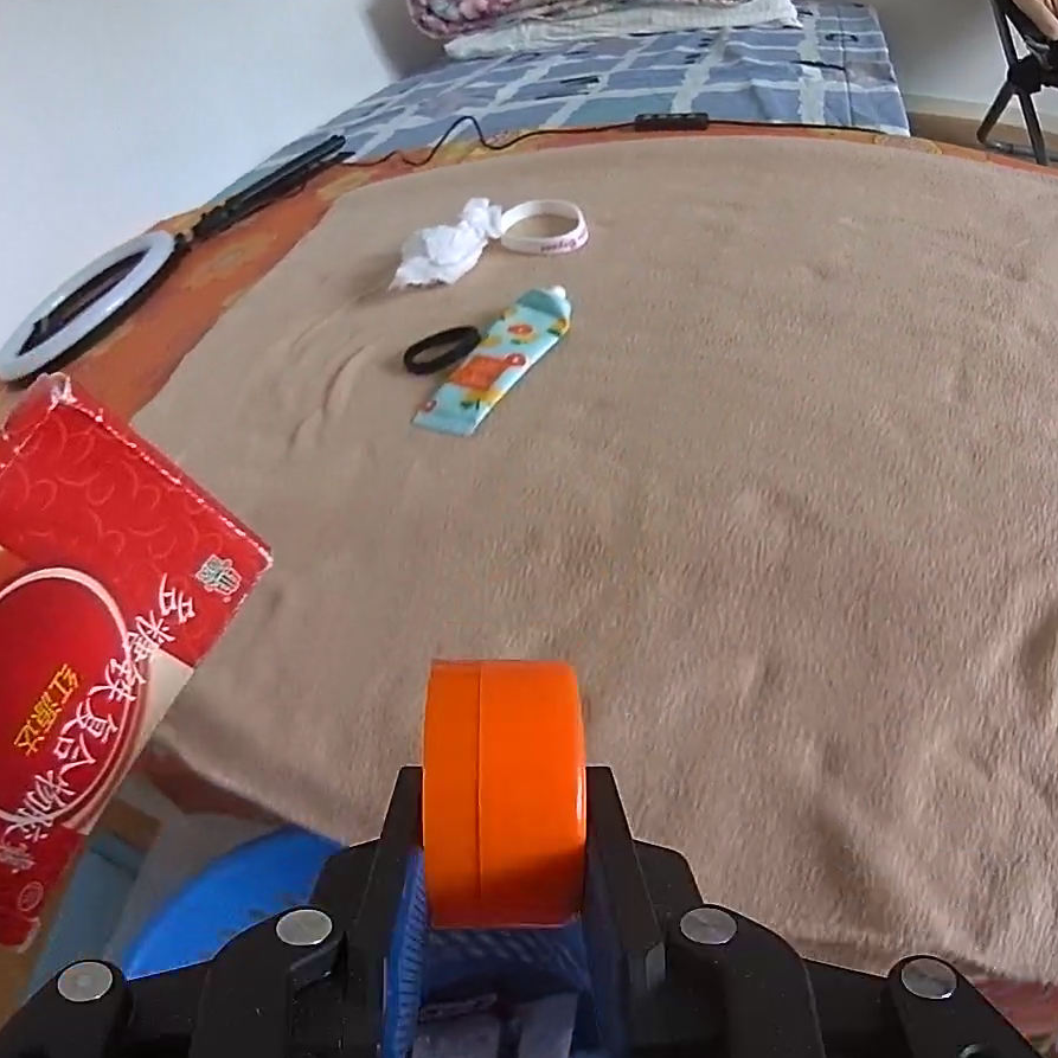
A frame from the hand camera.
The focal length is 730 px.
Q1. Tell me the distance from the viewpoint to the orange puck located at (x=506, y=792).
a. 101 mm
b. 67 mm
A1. a

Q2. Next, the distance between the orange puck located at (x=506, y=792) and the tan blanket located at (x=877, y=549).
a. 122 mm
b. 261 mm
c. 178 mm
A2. c

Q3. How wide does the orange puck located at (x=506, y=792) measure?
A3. 23 mm.

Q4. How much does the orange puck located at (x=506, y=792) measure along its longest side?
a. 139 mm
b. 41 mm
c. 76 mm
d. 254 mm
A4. b

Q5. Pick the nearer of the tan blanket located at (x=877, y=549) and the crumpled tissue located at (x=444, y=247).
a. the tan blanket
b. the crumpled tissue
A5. a

